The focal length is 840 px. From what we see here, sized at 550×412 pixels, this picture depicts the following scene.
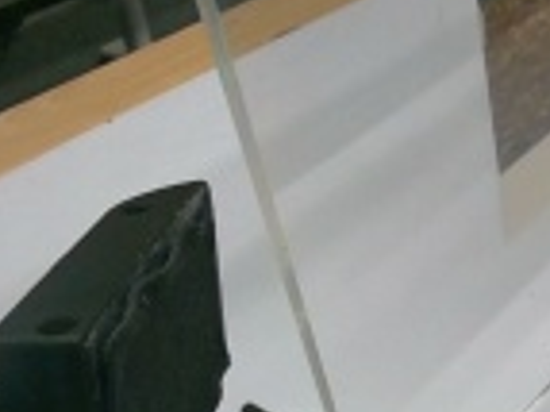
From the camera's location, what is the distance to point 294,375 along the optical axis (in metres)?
0.284

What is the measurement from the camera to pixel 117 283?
3.37 inches

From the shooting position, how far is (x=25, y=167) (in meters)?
0.427

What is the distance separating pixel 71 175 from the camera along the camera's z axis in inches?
16.40

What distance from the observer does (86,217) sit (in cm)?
38.4

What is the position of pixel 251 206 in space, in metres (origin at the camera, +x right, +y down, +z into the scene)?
(-0.009, 0.000, 0.374)

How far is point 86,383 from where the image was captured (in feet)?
0.250

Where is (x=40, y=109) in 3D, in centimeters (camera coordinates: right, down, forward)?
(-13.2, -5.4, 52.0)

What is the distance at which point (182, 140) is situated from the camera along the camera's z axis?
42.7 cm

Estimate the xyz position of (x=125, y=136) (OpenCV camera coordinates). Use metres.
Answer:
(-0.072, -0.033, 0.439)

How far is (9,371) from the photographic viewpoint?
0.254 feet

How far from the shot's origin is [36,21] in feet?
7.556
